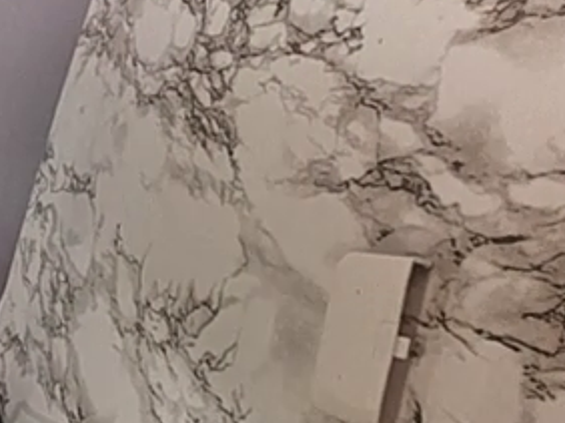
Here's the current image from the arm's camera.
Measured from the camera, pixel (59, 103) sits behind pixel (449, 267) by 16.4 in.
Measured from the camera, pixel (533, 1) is 7.9 in away.
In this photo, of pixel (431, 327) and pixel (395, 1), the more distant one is pixel (395, 1).
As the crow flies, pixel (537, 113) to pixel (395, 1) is 3.4 in.
